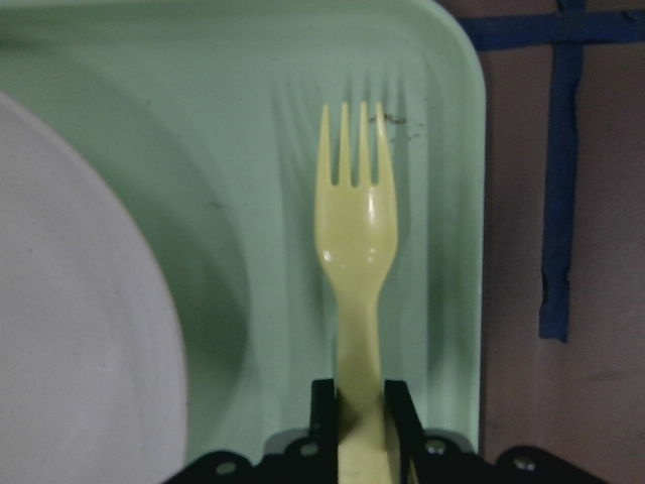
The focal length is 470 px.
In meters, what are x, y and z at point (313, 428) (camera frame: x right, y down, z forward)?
(-0.003, 0.050, 0.127)

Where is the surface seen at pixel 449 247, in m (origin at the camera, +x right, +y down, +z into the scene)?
(0.042, 0.001, 0.156)

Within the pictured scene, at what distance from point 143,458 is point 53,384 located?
40 millimetres

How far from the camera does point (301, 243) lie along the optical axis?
156 millimetres

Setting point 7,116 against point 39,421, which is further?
point 39,421

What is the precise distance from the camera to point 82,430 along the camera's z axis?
0.538 ft

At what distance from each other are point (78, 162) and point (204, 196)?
3.7 centimetres

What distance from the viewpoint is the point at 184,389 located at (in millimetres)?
154

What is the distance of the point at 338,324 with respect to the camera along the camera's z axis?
0.492 feet

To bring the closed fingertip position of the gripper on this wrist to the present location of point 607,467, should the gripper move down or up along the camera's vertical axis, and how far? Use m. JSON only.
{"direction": "down", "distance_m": 0.025}

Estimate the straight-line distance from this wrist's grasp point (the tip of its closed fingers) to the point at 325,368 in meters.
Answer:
0.019

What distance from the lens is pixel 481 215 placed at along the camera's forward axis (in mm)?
148

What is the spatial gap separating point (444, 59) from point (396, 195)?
44 millimetres

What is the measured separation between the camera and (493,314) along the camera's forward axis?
0.161 m

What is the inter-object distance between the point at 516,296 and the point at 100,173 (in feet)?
0.472

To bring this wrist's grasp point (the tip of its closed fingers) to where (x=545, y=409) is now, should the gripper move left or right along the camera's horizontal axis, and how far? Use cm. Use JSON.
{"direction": "right", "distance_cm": 6.7}

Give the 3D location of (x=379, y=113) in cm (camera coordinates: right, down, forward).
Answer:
(1.8, -4.1, 14.9)

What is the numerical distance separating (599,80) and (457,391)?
0.371 ft

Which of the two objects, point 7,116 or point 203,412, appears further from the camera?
point 203,412

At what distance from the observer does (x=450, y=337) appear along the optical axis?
161 millimetres

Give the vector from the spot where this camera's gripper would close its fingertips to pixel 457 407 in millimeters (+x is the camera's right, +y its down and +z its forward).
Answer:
(35, 0, 5)

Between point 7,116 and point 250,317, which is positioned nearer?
point 7,116

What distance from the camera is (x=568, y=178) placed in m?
0.155

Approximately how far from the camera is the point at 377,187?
5.80 inches
